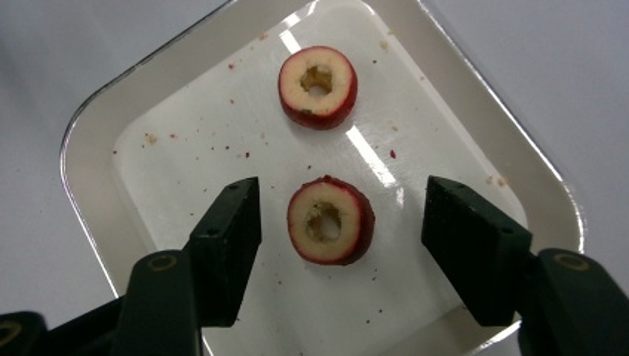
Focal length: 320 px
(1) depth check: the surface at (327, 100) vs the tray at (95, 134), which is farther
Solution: tray at (95, 134)
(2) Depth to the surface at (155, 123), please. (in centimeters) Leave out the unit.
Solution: 13.9
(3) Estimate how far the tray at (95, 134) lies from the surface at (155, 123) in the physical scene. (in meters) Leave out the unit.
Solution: 0.023
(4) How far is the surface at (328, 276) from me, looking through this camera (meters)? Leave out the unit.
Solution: 0.121
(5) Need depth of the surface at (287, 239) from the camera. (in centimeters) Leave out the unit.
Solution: 12.5
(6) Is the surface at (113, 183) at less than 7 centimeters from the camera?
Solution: nope
